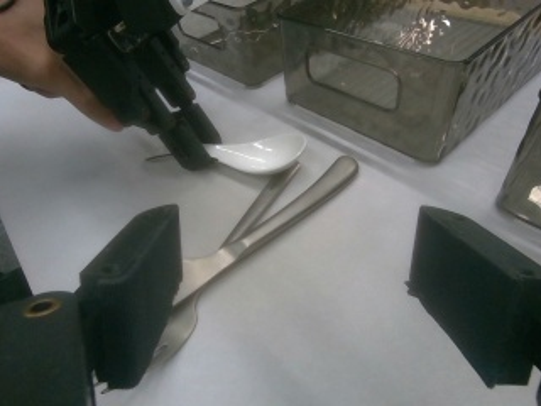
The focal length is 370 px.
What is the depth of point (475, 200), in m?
0.233
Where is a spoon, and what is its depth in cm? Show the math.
Position in the image: (262, 156)
Endpoints: (219, 161), (301, 151)
Size in pixels = sqrt((301 - 219)**2 + (161 - 151)**2) = 83 px
Actual size ~ 6.2 cm
Distance = focal length * actual size / size in pixels = 370 * 6.2 / 83 = 27.6 cm
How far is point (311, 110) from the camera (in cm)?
32.1
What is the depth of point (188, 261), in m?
0.210
